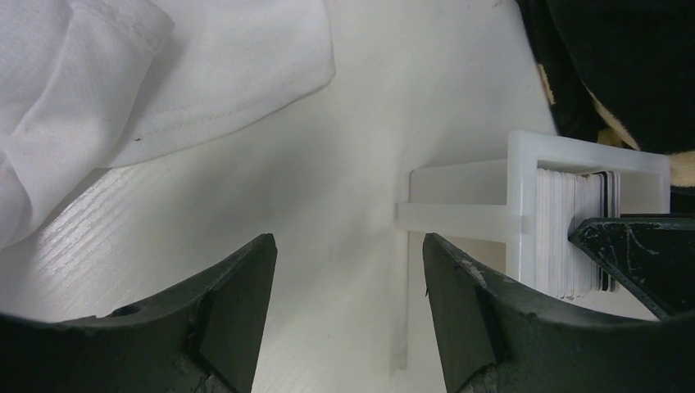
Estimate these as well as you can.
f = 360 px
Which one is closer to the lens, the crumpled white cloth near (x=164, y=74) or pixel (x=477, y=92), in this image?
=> The closer one is the crumpled white cloth near (x=164, y=74).
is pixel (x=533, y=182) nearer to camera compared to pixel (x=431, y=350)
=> Yep.
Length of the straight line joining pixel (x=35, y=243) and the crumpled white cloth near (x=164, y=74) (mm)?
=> Roughly 76 mm in a straight line.
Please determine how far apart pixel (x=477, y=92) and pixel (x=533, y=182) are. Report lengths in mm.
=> 113 mm
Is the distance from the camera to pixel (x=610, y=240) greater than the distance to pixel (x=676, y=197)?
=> Nope.
